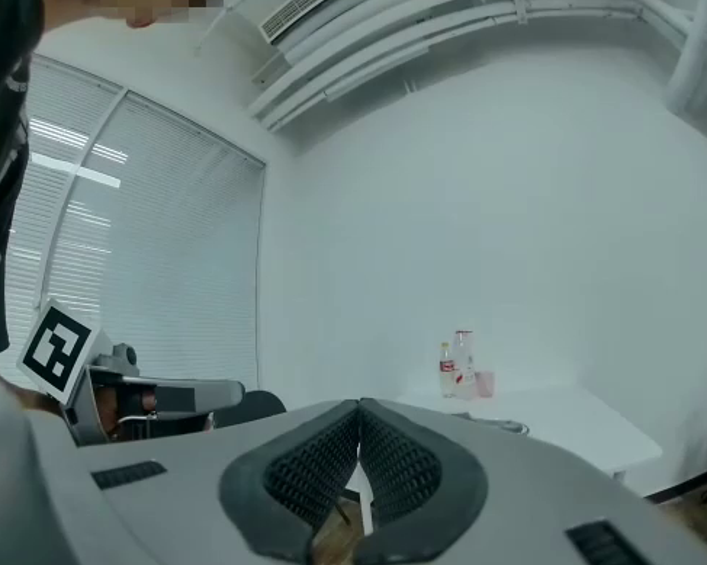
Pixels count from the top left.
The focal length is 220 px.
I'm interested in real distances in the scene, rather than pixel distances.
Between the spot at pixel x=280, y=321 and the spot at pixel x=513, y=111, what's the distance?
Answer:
Looks like 186.9 centimeters.
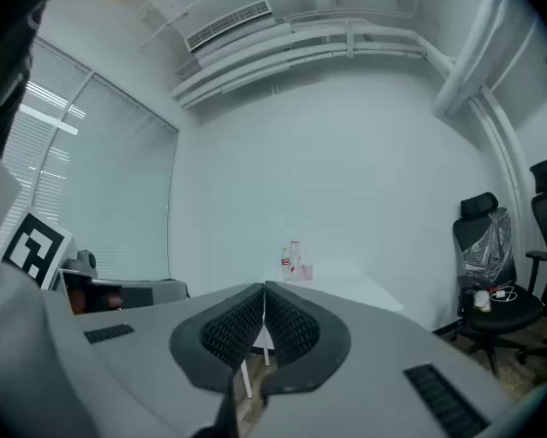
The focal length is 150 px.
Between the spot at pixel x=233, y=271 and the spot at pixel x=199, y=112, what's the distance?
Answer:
Looks like 196.8 centimeters.
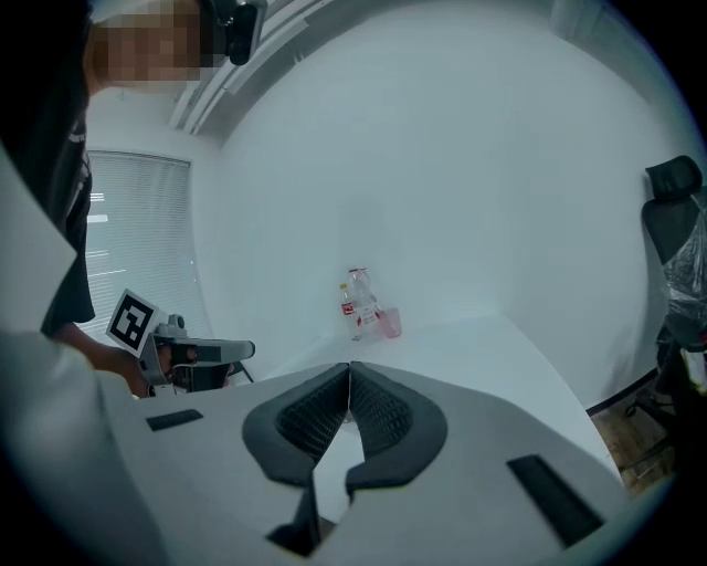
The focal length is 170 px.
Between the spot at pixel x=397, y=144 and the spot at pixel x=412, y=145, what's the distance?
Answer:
Looks like 6.0 centimeters.
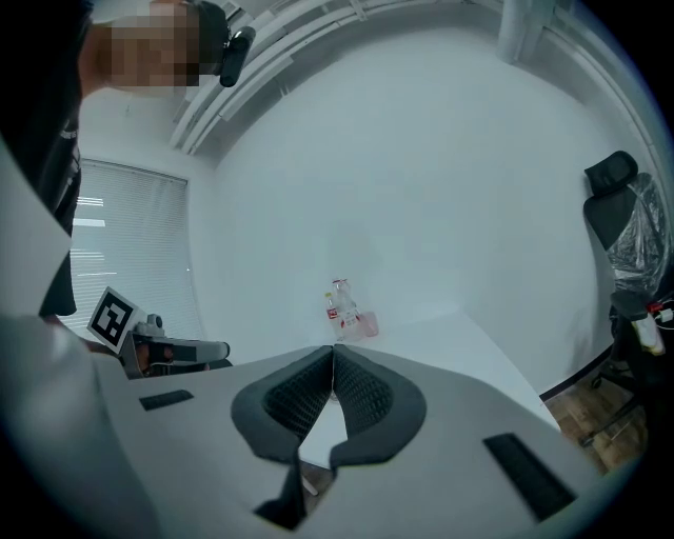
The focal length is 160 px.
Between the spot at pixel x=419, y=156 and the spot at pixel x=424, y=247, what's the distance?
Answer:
Looks like 42.8 centimeters.
